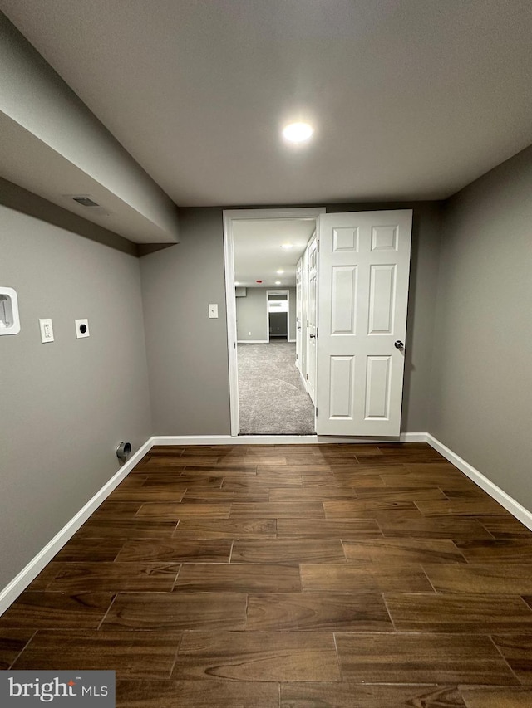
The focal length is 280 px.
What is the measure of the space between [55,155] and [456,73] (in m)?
1.59

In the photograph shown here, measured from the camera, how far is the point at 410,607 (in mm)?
1218

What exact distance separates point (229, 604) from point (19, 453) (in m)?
1.21

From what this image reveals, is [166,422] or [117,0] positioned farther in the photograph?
[166,422]

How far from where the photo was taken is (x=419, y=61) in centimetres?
103

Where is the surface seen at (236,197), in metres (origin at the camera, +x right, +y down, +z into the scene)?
(-0.24, -1.27, 2.26)

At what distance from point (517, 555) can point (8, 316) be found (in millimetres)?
2836

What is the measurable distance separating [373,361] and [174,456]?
79.7 inches

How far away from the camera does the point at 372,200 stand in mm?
2398

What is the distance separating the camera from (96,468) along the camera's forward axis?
1.89m

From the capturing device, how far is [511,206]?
5.75 ft

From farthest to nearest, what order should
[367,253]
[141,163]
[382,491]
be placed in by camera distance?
[367,253]
[382,491]
[141,163]

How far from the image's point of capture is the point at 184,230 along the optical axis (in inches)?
97.4

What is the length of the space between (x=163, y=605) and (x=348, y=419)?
6.38 ft

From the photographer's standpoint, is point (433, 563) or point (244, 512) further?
point (244, 512)

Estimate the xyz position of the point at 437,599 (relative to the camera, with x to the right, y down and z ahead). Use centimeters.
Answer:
(78, 111, 125)

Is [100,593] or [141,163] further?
[141,163]

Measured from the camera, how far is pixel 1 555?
123 cm

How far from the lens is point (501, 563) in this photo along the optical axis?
1428 mm

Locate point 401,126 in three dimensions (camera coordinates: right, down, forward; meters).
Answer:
(0.68, -1.14, 1.39)

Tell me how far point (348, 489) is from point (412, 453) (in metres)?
0.87

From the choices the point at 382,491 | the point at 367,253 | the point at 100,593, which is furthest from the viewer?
the point at 367,253

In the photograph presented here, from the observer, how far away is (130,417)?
234 centimetres
